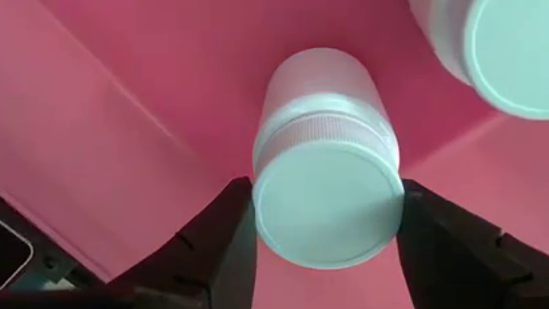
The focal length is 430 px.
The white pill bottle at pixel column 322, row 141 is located 2 cm from the end effector's fingertips.
